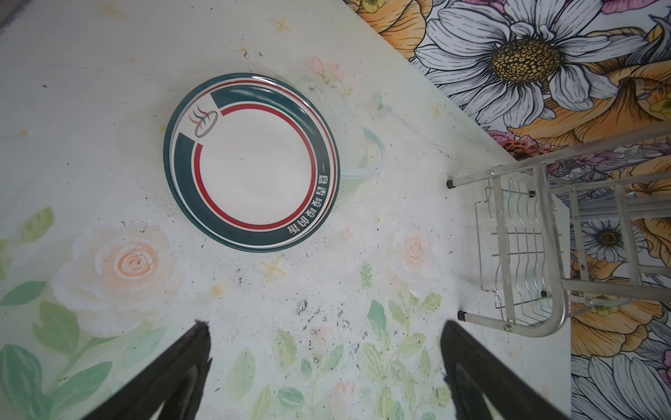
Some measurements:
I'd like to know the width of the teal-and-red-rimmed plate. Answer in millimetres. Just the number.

198

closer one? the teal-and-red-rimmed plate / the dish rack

teal-and-red-rimmed plate

